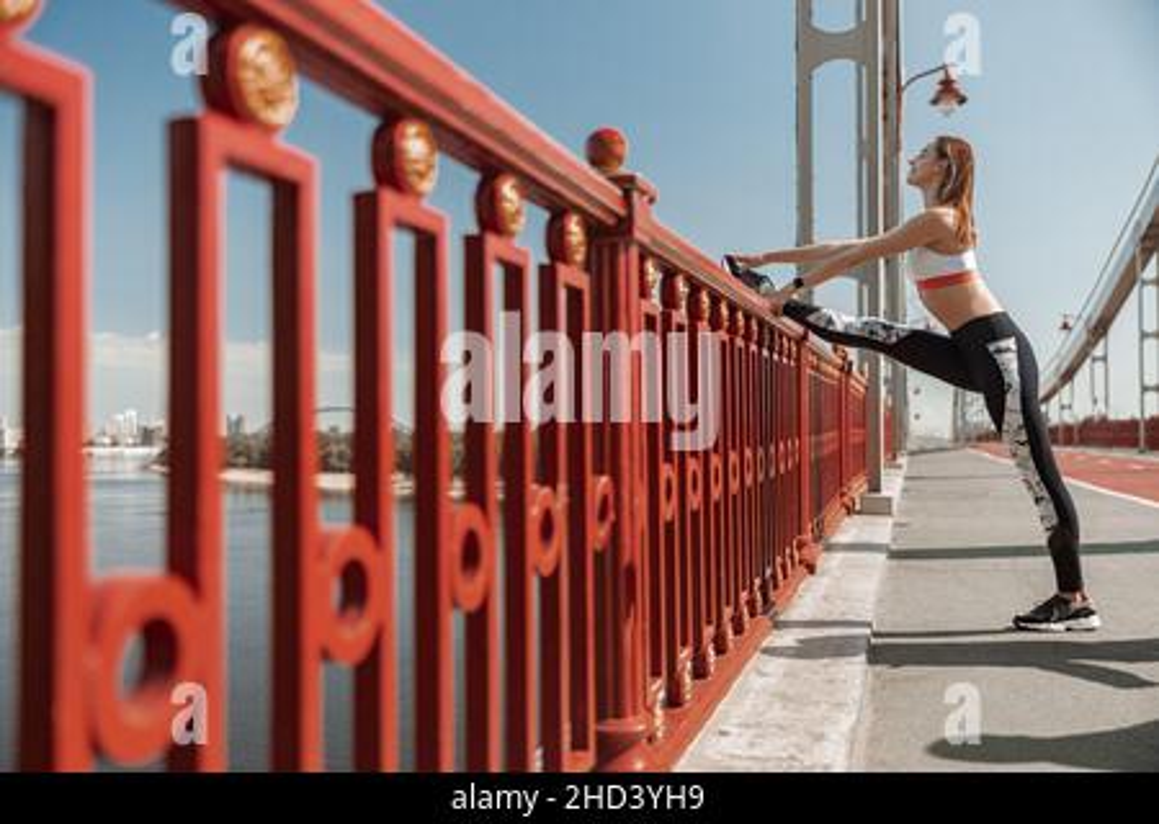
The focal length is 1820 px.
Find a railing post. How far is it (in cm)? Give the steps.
Location: (624, 475)
Endpoints: (619, 135), (624, 768)
Span in the image = √((624 - 619)² + (768 - 135)²) = 633 px
Physical span ≈ 133.1 cm
Depth = focal length · physical span / span in the image = 1820 · 133.1 / 633 = 382.7 cm
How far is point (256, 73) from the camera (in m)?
2.821
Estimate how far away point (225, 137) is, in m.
2.782
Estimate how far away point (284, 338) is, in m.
2.881
